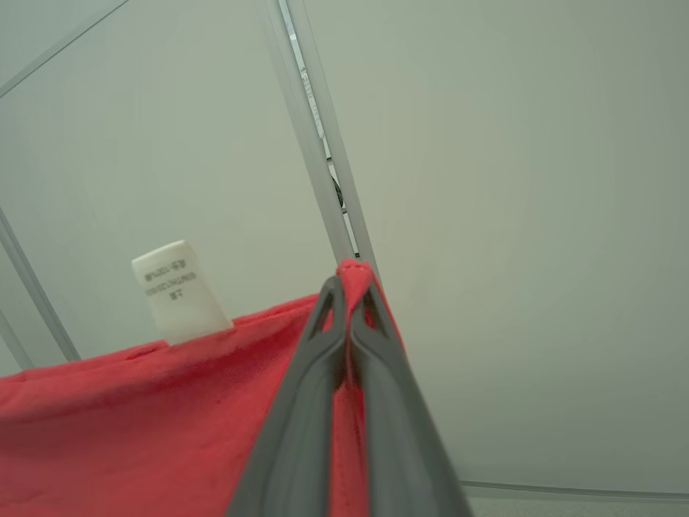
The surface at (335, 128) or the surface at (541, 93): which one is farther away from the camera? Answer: The surface at (335, 128).
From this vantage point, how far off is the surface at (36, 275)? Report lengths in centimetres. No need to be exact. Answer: 99 cm.
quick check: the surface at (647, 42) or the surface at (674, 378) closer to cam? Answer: The surface at (647, 42).
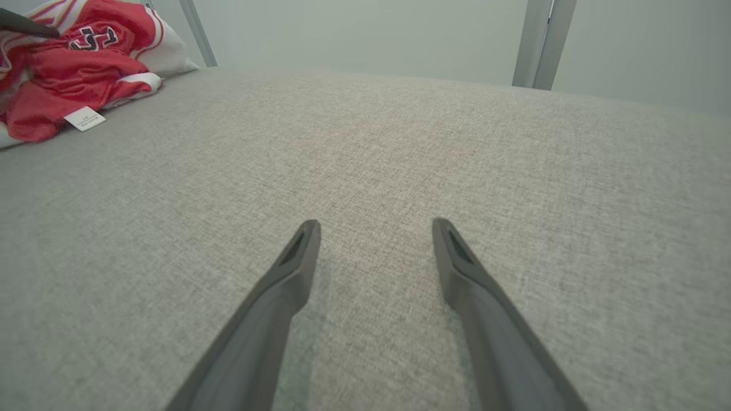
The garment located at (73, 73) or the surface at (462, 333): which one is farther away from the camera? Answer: The garment located at (73, 73).
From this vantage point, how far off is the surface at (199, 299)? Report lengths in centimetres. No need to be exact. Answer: 11 cm.
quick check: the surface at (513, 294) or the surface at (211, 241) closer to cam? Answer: The surface at (513, 294).
